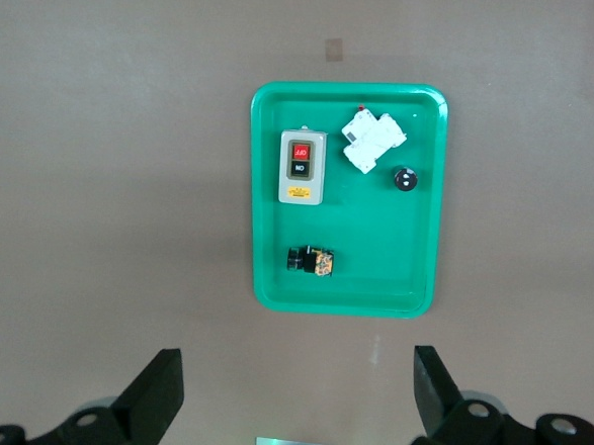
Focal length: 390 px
Tell me the distance from the viewpoint to the green tray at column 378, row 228. (in inches) Round it.
Answer:
23 inches.
Should the hand be moved left or right to match up with the green tray?
Answer:
Right.
